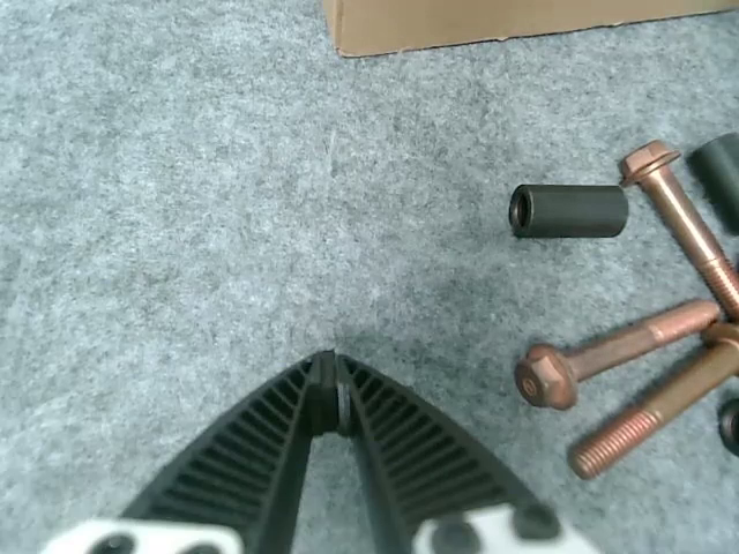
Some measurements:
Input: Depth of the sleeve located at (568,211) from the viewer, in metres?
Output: Maybe 0.170 metres.
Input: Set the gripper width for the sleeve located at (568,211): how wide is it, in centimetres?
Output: It measures about 1.7 centimetres.
